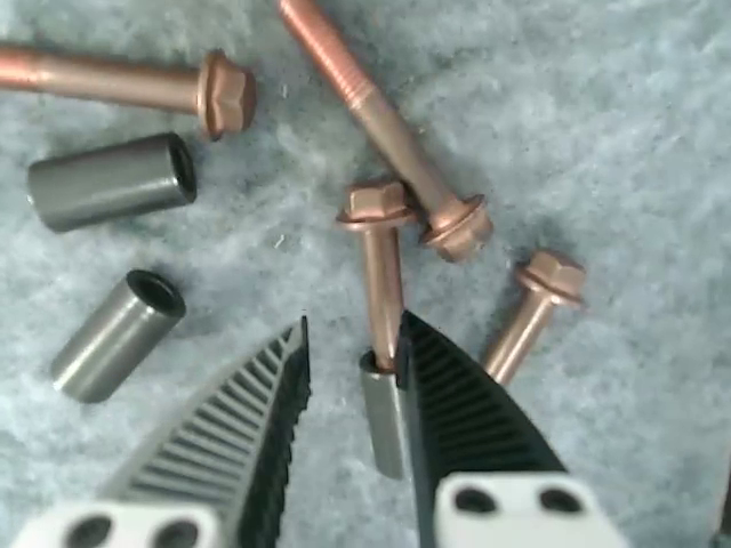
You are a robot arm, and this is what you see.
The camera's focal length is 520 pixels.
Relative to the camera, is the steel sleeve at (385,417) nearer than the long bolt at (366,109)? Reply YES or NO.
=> NO
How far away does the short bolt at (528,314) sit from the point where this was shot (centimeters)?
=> 13.7
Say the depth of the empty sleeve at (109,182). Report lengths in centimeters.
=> 11.8
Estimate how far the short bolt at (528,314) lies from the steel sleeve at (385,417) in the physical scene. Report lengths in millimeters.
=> 48
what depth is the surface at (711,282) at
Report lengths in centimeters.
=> 14.4
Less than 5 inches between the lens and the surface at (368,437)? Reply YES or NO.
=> NO
